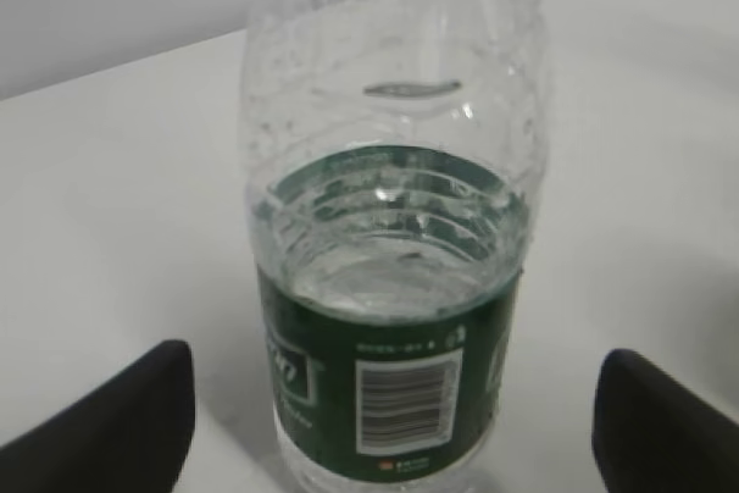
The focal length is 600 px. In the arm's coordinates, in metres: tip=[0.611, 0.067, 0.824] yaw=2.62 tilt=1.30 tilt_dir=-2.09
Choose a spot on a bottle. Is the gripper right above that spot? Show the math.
Bottle: at (421, 93)
Spot straight below the gripper: (401, 372)
Offset right in the picture ≈ 0.014 m
Offset up in the picture ≈ 0.258 m
Picture right, in the arm's axes = (cos(yaw), sin(yaw)) = (cos(2.62), sin(2.62)) = (-0.867, 0.498)
Picture up, in the arm's axes = (-sin(yaw), cos(yaw)) = (-0.498, -0.867)
Move = offset right × picture right + offset up × picture up = 0.014 × (-0.867, 0.498) + 0.258 × (-0.498, -0.867) = (-0.141, -0.217) m
New position = tip + move = (0.611, 0.067) + (-0.141, -0.217) = (0.470, -0.150) m
Distance to move = √((-0.141)² + (-0.217)²) = 0.259 m
Lined up (within 0.02 m)? 0.259 ≥ 0.02, so no
